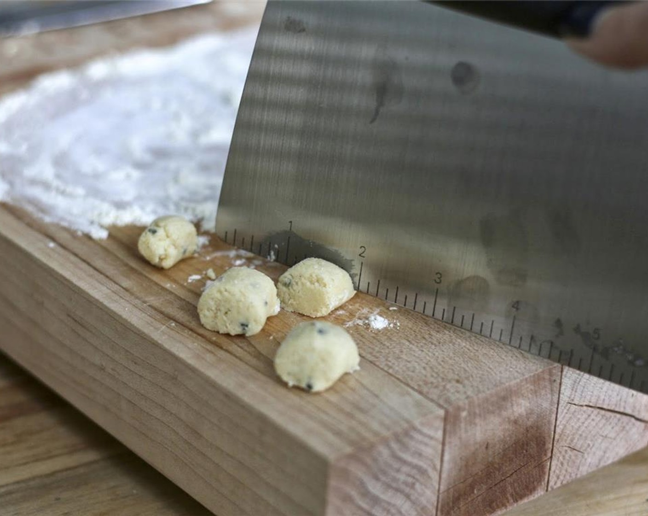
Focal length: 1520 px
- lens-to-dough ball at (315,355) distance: 399 mm
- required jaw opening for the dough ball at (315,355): 22 mm
